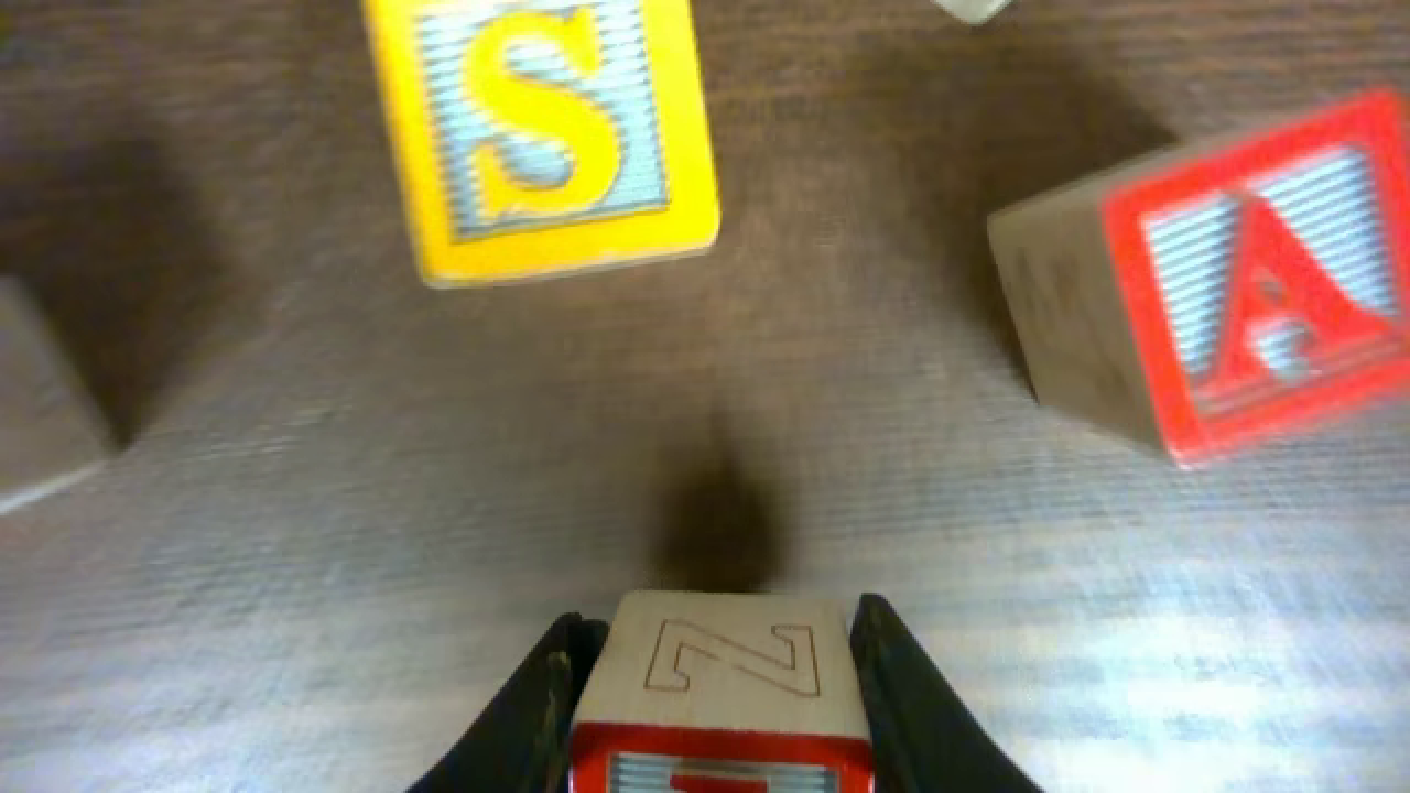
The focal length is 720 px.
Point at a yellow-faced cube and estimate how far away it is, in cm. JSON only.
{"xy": [540, 133], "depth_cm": 7.1}
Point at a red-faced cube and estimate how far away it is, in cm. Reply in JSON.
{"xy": [1234, 278], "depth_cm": 7.3}
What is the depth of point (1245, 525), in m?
0.109
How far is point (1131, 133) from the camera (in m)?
0.100
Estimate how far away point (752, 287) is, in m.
0.104
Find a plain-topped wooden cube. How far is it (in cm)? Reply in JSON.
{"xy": [717, 659], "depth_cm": 8.2}
